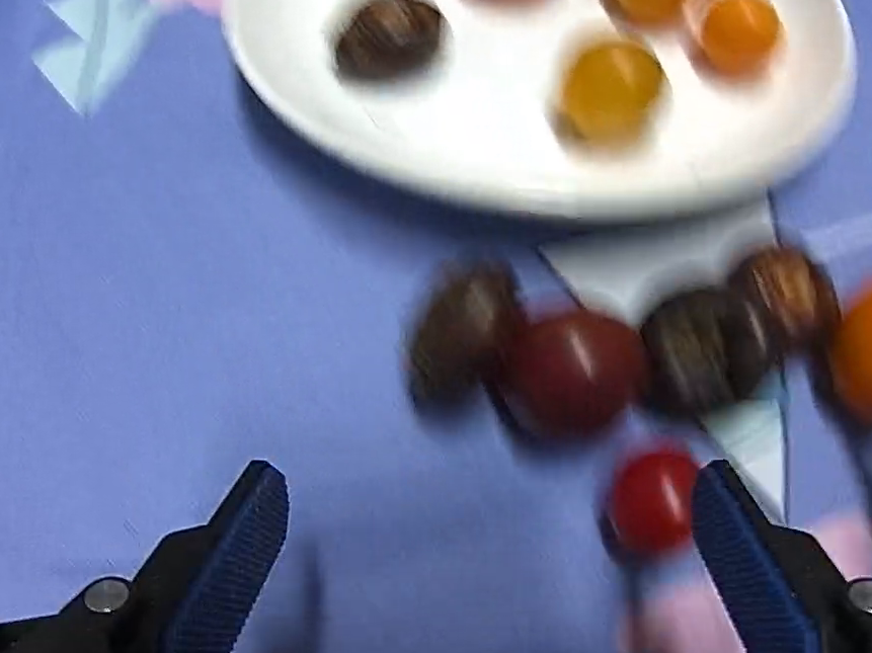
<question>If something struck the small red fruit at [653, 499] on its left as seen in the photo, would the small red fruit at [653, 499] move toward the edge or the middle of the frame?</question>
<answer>The edge.</answer>
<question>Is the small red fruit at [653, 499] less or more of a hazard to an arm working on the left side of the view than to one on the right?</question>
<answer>Less.</answer>
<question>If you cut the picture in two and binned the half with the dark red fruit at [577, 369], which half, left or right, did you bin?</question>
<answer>Right.</answer>
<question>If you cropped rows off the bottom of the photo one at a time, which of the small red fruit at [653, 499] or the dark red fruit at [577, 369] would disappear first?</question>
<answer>The small red fruit.</answer>
